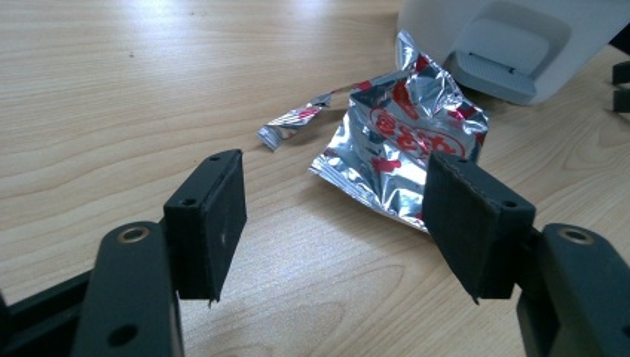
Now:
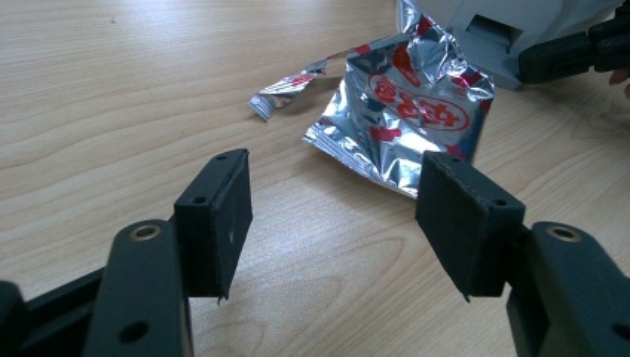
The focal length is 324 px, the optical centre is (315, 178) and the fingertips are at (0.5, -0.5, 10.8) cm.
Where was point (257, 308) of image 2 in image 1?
[264, 332]
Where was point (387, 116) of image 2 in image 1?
[387, 148]
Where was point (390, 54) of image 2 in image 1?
[389, 89]
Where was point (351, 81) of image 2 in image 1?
[354, 115]
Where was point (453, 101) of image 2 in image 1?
[450, 134]
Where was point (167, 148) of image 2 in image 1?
[180, 175]
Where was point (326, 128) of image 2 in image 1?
[330, 159]
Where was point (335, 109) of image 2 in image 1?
[338, 141]
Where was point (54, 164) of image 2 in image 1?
[74, 190]
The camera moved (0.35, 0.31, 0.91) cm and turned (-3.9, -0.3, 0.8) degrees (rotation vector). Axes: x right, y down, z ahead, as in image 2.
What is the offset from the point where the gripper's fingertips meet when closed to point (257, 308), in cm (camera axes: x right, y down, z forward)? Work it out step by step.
In image 1: (264, 332)
Lens distortion: small
With the camera's turn undone = (264, 332) rotated by (3.9, 0.3, -0.8) degrees = (269, 306)
Parallax in x = 269 - 257 = 12 px
Pixels from centre = 269 - 315 = -46 px
Depth = (focal length × move right - pixels from centre × move ahead) / parallax = (324 × 0.35 - (-46) × 0.91) / 12 = (113.4 - (-41.86)) / 12 = 155.26 / 12 = 12.9 cm
Right of the camera = (x - centre x) × depth / focal length = (257 - 315) × 12.9 / 324 = -2.3 cm
Down from the camera = (y - centre y) × depth / focal length = (308 - 178) × 12.9 / 324 = 5.2 cm
Offset = (right, down, depth) - fingertips = (-2.3, 5.2, 12.9) - (0.5, -0.5, 10.8) = (-2.8, 5.7, 2.1) cm
Is that point where the fingertips would close? no
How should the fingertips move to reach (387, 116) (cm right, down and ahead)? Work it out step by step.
In image 1: (387, 148)
Lens distortion: small
With the camera's turn undone = (387, 148) rotated by (3.9, 0.3, -0.8) degrees = (389, 125)
Parallax in y = 125 - 116 = 9 px, too small to triangulate
Depth by eye ≈ 18.5 cm
Right of the camera = (x - centre x) × depth / focal length = (387 - 315) × 18.5 / 324 = 4.1 cm
Down from the camera = (y - centre y) × depth / focal length = (116 - 178) × 18.5 / 324 = -3.5 cm
Offset = (right, down, depth) - fingertips = (4.1, -3.5, 18.5) - (0.5, -0.5, 10.8) = (3.6, -3.0, 7.7) cm
Is that point where the fingertips would close? no
